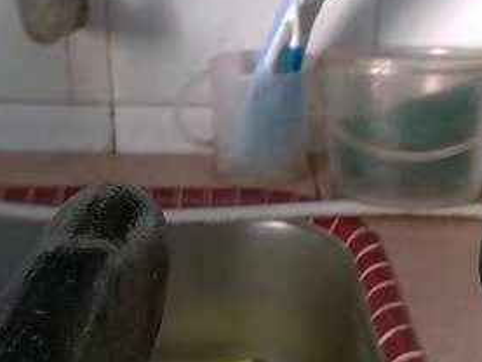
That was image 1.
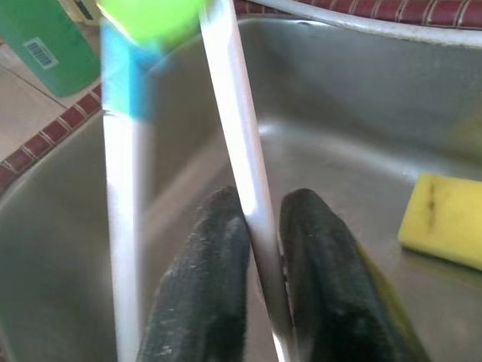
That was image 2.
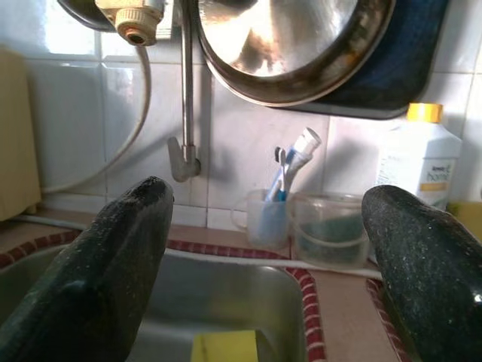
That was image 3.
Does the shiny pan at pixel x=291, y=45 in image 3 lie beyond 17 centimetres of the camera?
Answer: yes
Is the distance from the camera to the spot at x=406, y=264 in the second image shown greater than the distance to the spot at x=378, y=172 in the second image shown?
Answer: no
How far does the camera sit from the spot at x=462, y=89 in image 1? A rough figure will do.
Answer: That's 40 centimetres.
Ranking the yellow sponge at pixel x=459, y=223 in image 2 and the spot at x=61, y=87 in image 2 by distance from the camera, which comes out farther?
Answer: That would be the spot at x=61, y=87 in image 2.
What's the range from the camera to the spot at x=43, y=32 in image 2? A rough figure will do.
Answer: It's roughly 29 centimetres from the lens.
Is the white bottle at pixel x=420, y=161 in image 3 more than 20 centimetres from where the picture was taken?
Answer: yes
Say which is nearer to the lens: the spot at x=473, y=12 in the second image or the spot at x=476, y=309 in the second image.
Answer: The spot at x=473, y=12 in the second image is nearer.
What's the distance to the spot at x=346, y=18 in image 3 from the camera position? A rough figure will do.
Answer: Roughly 34 centimetres from the viewpoint.
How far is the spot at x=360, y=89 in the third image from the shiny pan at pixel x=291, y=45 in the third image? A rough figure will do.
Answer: Approximately 11 centimetres.
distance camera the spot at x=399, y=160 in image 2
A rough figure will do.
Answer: Approximately 31 centimetres.
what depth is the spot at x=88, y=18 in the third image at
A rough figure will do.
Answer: Approximately 47 centimetres.
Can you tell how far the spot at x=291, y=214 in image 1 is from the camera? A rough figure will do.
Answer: 43 centimetres from the camera.
